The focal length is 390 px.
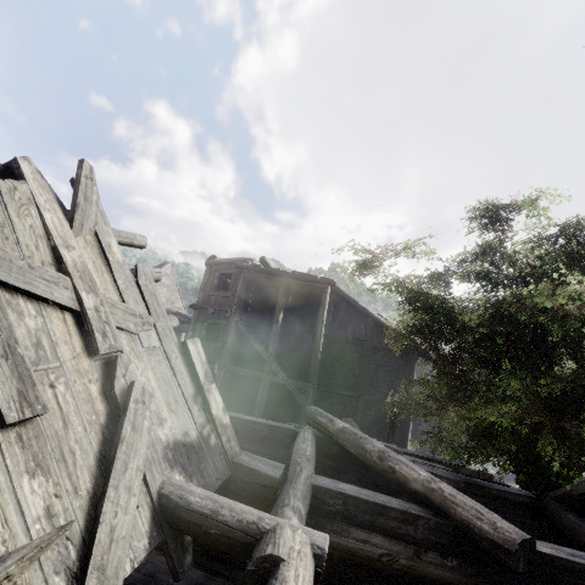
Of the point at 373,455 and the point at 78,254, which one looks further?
the point at 373,455

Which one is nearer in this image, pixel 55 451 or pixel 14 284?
pixel 55 451

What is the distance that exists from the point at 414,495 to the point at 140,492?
4.05m

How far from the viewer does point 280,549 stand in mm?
3339

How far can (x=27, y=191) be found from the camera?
4289 millimetres

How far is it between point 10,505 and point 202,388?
2876 millimetres

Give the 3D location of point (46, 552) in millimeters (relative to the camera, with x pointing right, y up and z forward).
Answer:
(-1863, -1975, 2756)

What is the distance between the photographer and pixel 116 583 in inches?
120

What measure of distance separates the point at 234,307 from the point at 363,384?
812cm

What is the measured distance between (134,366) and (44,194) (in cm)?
232

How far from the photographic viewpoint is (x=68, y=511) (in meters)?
3.05

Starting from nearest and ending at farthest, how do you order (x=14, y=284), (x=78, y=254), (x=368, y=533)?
(x=14, y=284)
(x=78, y=254)
(x=368, y=533)

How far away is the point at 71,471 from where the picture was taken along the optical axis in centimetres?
323

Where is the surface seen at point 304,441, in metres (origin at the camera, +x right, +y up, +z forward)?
(0.19, -2.66, 6.82)

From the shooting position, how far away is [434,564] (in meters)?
5.05

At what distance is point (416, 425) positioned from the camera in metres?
35.1

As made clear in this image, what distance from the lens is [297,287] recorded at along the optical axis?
814 inches

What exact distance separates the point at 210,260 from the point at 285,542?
19109mm

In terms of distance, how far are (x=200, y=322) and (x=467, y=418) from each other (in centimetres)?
1470

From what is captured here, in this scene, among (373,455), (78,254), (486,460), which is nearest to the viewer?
(78,254)

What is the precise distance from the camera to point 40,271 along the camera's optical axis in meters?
3.85

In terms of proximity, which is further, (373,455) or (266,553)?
(373,455)

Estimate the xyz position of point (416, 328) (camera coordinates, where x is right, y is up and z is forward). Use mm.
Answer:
(4766, -1447, 15463)
